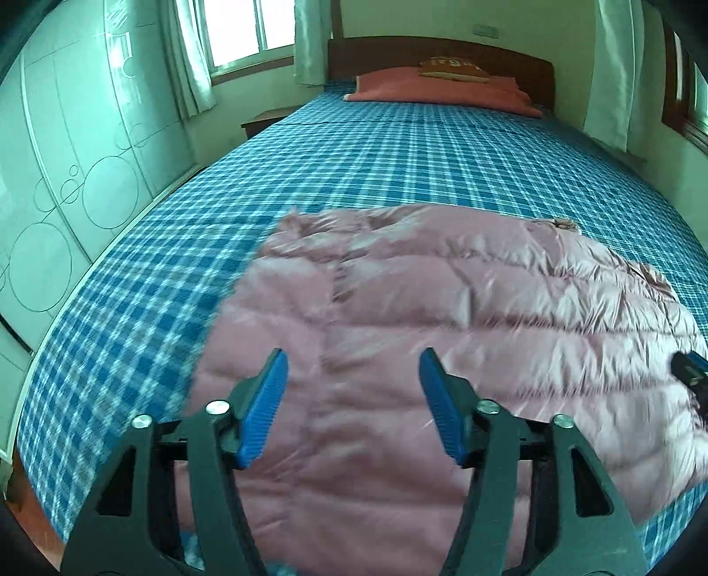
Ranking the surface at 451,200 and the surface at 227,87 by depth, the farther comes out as the surface at 227,87.
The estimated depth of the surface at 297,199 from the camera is 387 mm.
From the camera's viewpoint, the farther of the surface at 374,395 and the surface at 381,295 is the surface at 381,295.
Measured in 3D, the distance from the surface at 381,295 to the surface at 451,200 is 249 mm.
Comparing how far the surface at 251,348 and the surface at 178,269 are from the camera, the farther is the surface at 178,269.
